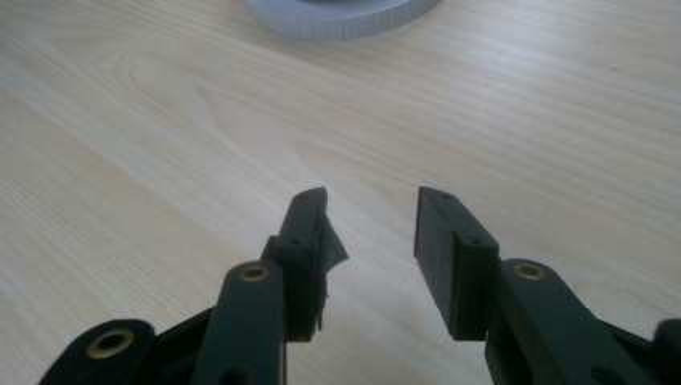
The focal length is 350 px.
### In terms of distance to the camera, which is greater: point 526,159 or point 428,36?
point 428,36

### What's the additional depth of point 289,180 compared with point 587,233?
3.5 centimetres

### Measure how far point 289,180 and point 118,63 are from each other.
17.4 centimetres

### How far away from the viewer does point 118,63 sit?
24.9 centimetres

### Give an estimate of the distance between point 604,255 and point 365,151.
11.3 centimetres

